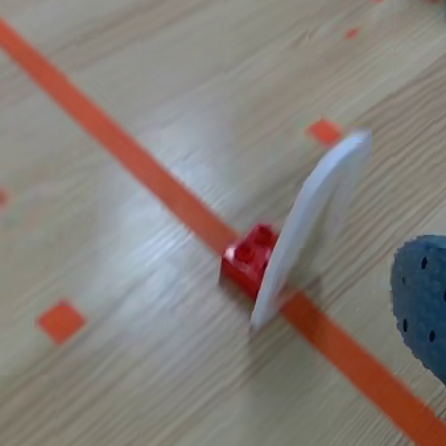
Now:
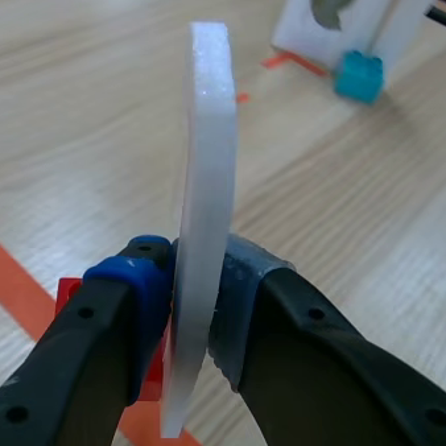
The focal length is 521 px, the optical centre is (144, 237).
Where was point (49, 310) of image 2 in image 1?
[202, 213]
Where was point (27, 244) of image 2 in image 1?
[181, 165]
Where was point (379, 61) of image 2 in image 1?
out of view
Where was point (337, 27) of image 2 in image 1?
out of view
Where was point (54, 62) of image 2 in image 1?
[188, 11]
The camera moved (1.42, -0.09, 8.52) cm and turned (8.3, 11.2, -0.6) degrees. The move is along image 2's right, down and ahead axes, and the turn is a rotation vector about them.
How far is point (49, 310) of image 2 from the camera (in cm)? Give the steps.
Match in image 1: (202, 213)
Lens distortion: small
Without the rotation = (202, 213) rotated by (-8.3, -11.2, 0.6) degrees = (100, 289)
Shift in x = 100 - 49 = 51 px
Pixels from centre = 100 - 144 = -44 px
Depth = (focal length · move right - pixels from centre · move ahead) / shift = (521 · 1.42 - (-44) · 8.52) / 51 = (739.82 - (-374.88)) / 51 = 1114.7 / 51 = 21.9 cm
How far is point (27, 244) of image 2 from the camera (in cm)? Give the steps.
Match in image 1: (181, 165)
Lens distortion: small
Without the rotation = (181, 165) rotated by (-8.3, -11.2, 0.6) degrees = (79, 241)
Shift in x = 79 - 27 = 52 px
Pixels from centre = 79 - 144 = -65 px
Depth = (focal length · move right - pixels from centre · move ahead) / shift = (521 · 1.42 - (-65) · 8.52) / 52 = (739.82 - (-553.8)) / 52 = 1293.62 / 52 = 24.9 cm
